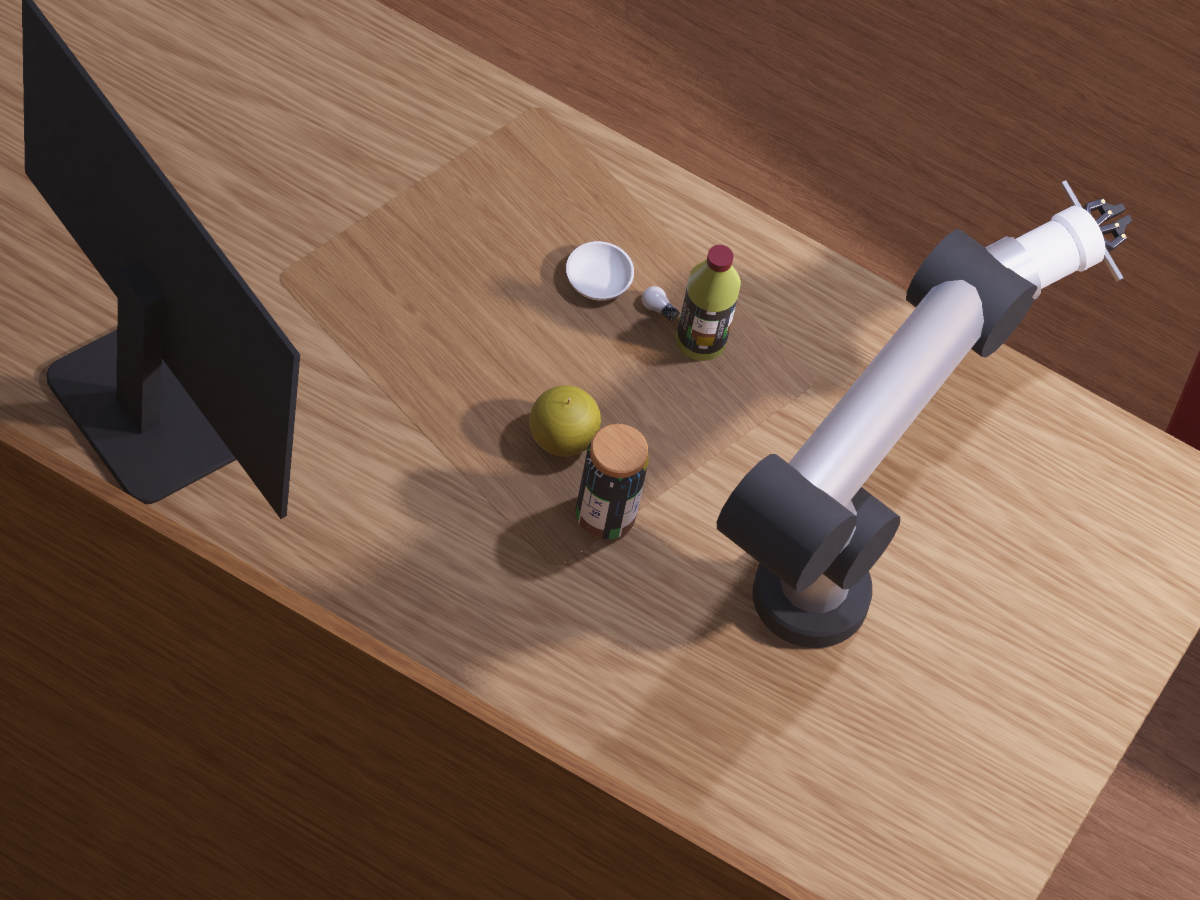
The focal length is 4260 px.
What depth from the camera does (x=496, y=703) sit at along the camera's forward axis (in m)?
4.785

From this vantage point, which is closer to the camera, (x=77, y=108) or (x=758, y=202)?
(x=77, y=108)

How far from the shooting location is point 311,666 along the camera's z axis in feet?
14.866

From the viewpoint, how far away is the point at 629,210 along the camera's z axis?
202.82 inches

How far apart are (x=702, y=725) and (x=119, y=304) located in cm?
80.7

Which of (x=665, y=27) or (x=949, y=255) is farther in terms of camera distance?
(x=665, y=27)

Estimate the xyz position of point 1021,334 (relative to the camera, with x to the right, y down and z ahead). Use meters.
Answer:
(0.617, -0.169, 6.228)

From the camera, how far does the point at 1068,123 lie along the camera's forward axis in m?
6.437

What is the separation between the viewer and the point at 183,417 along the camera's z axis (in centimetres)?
492.4

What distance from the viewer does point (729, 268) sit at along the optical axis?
16.139 ft

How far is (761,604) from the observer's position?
4.854 metres

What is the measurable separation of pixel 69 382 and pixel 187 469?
7.03 inches

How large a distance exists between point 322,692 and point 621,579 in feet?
1.537

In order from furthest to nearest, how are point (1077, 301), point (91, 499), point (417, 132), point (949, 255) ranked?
point (1077, 301)
point (417, 132)
point (949, 255)
point (91, 499)

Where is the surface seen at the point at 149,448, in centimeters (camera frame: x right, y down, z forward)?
(-51.8, -0.2, 489.8)

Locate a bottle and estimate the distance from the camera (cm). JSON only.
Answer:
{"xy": [708, 306], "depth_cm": 495.1}

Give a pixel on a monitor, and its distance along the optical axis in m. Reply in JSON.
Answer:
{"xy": [175, 290], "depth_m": 4.647}

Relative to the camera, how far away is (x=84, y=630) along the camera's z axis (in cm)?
476.9

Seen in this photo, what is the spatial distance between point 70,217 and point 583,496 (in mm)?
665
